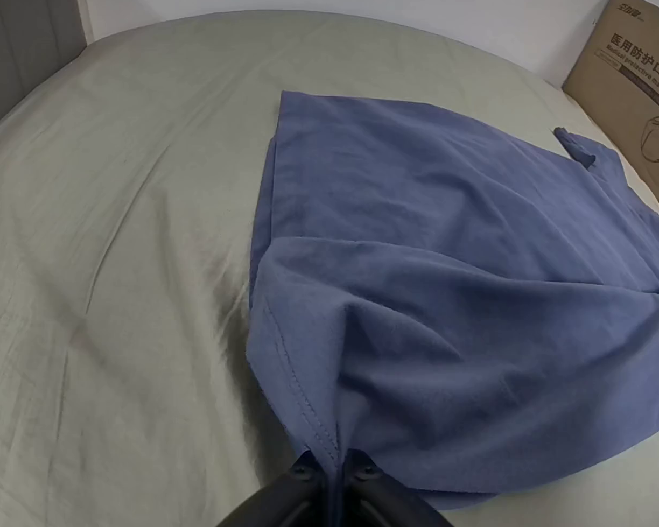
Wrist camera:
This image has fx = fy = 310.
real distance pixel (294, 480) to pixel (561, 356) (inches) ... 7
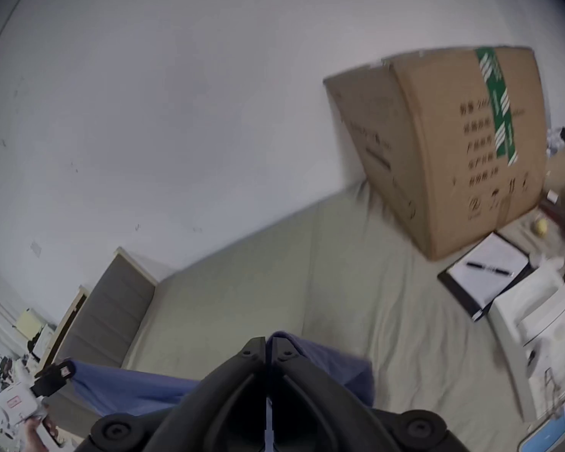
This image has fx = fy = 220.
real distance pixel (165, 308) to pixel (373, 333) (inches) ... 41
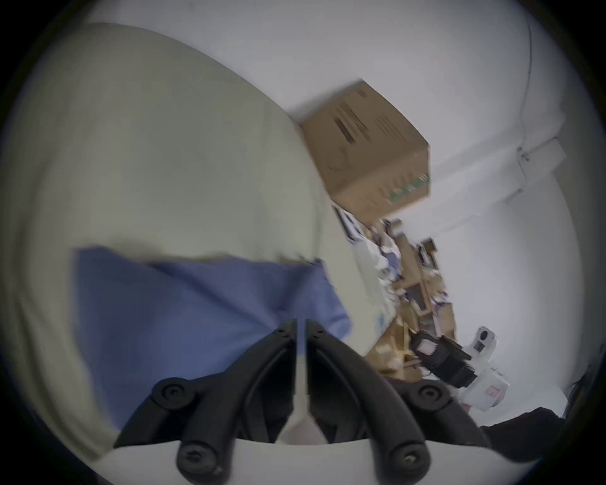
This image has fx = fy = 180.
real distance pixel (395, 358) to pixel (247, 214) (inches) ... 52
